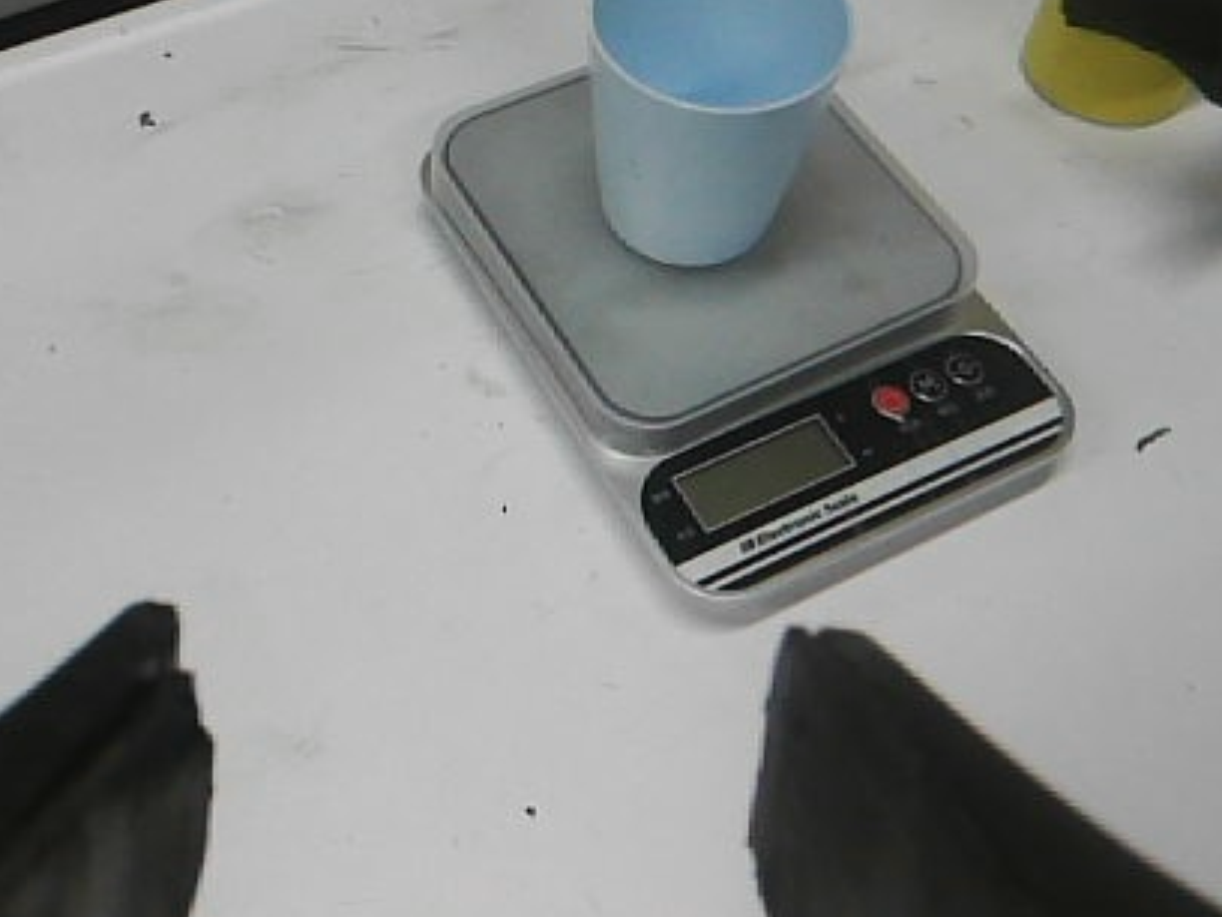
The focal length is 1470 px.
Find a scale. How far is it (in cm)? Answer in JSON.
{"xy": [795, 409], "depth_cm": 45.7}
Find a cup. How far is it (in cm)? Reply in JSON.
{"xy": [723, 28], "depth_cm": 45.7}
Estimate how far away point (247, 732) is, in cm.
41.6
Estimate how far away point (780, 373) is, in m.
0.450
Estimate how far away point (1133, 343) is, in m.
0.503
